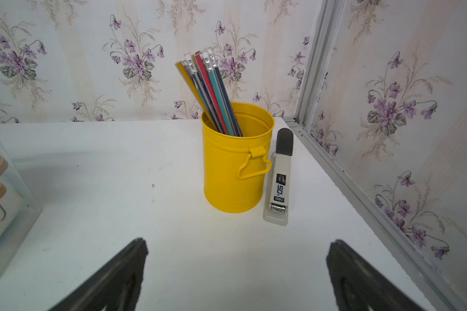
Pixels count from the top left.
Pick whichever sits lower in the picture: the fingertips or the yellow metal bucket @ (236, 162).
the fingertips
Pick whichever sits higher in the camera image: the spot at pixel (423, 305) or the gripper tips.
the gripper tips
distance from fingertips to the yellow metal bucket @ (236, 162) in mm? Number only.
130
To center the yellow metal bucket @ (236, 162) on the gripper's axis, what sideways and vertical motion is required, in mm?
right: 2, down: 31
